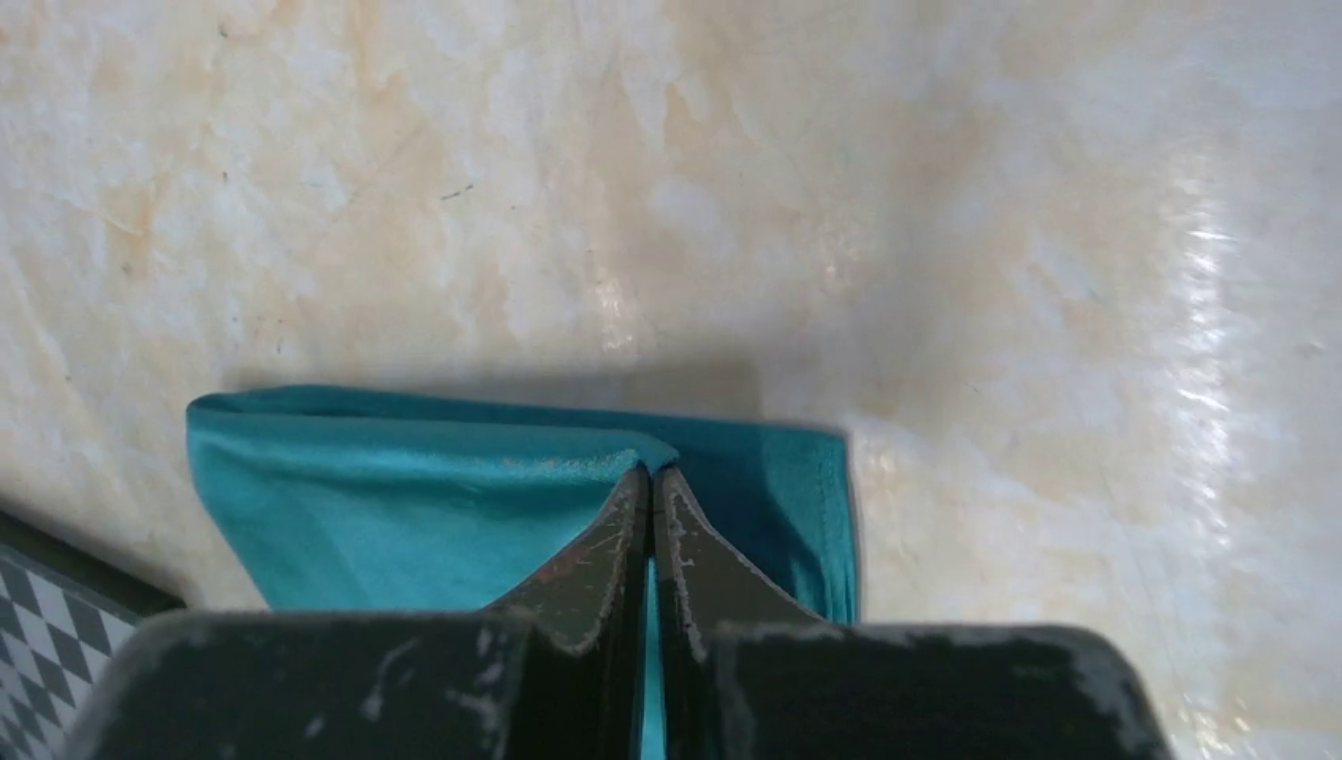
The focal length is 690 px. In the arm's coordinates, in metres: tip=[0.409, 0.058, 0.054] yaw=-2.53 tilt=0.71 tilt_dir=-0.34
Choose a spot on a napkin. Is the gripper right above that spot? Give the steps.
Napkin: at (396, 507)
Where the gripper would land: (719, 422)
Gap right in the picture ≈ -0.112 m
Gap up in the picture ≈ -0.047 m
Picture right, in the arm's axes = (cos(yaw), sin(yaw)) = (cos(-2.53), sin(-2.53)) = (-0.819, -0.574)
Picture up, in the arm's axes = (-sin(yaw), cos(yaw)) = (0.574, -0.819)
Move = gap right × picture right + gap up × picture up = -0.112 × (-0.819, -0.574) + (-0.047) × (0.574, -0.819) = (0.065, 0.103) m
Goal = tip + move = (0.409, 0.058) + (0.065, 0.103) = (0.474, 0.161) m
Length of the move = √(0.065² + 0.103²) = 0.122 m
Lined up (within 0.02 m)? 0.122 ≥ 0.02, so no
